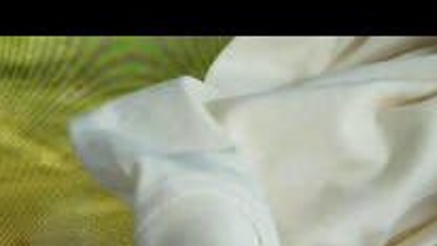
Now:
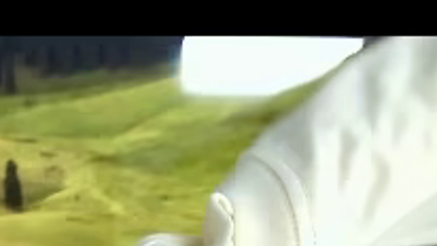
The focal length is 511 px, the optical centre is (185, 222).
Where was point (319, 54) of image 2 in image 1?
out of view
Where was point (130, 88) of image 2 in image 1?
out of view
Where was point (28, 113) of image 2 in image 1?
out of view
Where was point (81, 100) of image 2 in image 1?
out of view
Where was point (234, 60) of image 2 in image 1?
out of view
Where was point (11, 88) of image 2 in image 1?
out of view
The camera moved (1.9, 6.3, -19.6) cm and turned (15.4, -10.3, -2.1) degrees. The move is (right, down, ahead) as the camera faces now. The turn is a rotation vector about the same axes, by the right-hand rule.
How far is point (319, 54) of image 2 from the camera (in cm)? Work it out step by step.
Match in image 1: out of view, so can't triangulate
Depth by eye ≈ 41.4 cm
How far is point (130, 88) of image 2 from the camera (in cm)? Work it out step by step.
Match in image 1: out of view, so can't triangulate
Depth by eye ≈ 39.8 cm
